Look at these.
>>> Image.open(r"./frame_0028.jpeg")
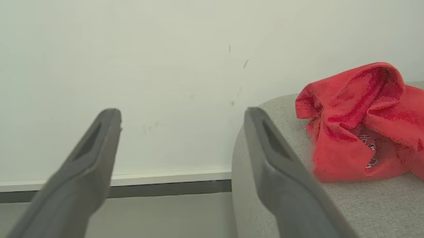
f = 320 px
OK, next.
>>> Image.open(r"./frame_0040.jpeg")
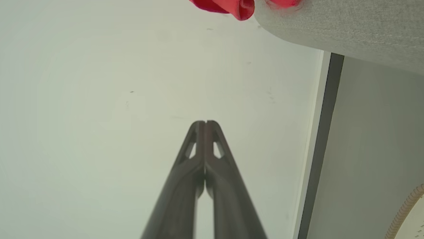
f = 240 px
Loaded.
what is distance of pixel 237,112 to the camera About 27.0 inches
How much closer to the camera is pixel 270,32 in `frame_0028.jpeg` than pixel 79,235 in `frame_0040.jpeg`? 7.2 inches
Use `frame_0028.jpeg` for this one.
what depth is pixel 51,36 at About 24.5 inches
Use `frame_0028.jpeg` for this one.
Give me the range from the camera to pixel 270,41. About 25.3 inches
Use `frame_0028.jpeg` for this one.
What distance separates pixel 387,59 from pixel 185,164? About 20.0 inches
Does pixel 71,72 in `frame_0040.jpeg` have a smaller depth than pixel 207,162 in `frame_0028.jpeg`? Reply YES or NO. YES
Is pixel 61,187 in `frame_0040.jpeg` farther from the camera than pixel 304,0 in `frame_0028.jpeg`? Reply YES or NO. YES
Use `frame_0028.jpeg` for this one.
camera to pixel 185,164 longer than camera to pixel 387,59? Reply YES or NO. YES
